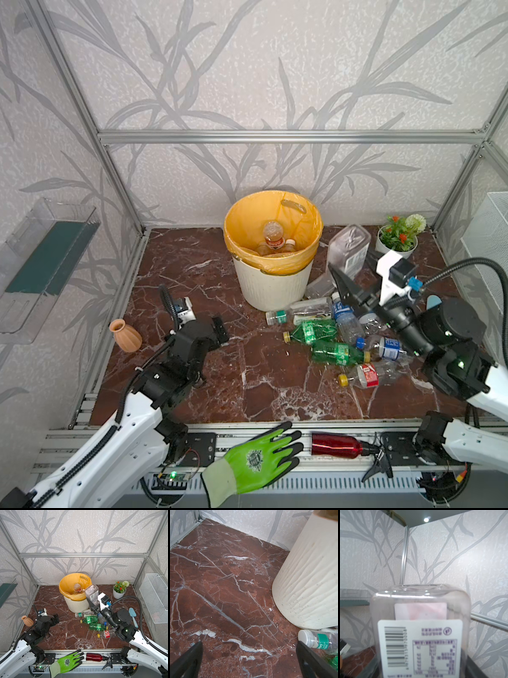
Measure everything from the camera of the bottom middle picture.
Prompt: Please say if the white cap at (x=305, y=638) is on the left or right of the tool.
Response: right

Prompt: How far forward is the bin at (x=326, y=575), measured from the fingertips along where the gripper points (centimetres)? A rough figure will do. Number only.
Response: 9

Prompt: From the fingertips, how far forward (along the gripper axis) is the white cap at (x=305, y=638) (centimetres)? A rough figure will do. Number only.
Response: 10

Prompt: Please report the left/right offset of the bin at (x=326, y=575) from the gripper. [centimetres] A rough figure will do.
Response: right 13

